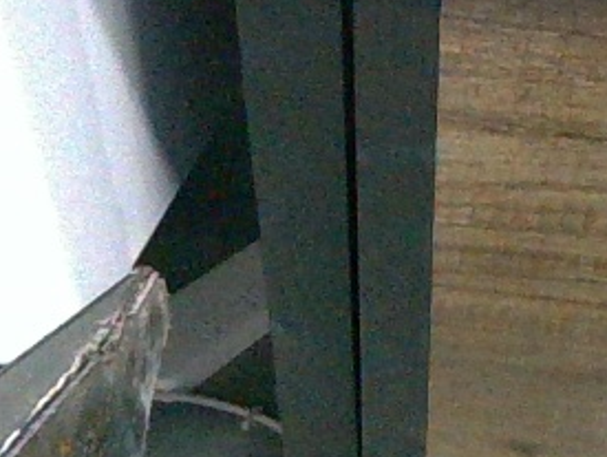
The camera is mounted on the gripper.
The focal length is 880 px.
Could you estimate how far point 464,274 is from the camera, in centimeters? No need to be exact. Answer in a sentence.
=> It's 35 cm away.
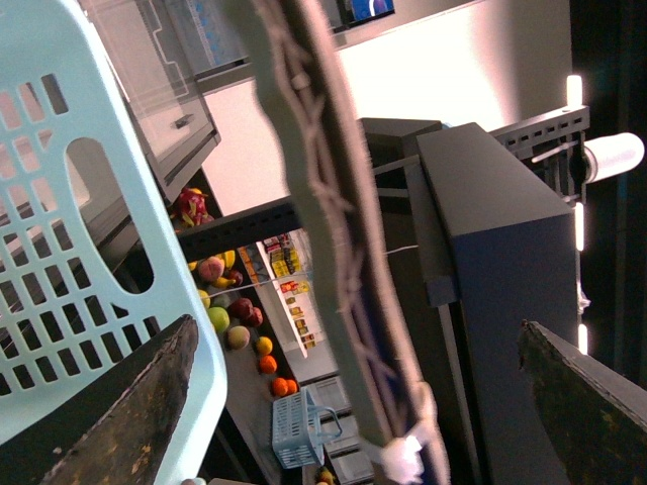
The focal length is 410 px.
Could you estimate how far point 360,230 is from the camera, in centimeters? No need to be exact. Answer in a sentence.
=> It's 9 cm away.
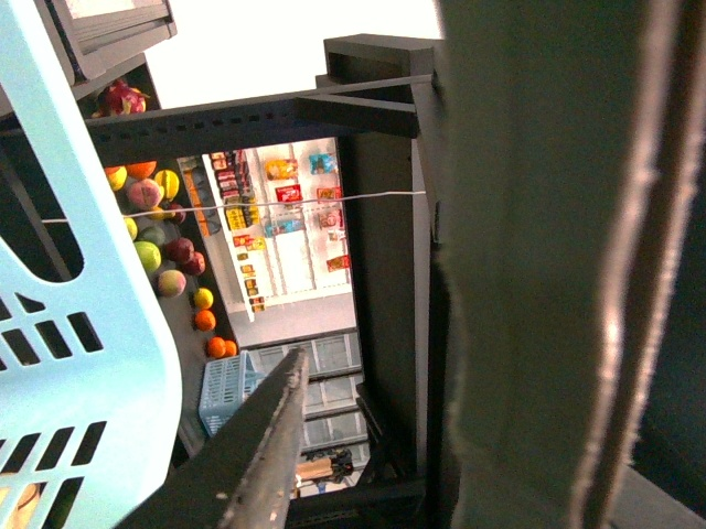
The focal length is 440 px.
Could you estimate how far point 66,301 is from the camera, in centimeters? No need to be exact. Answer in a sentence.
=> It's 22 cm away.
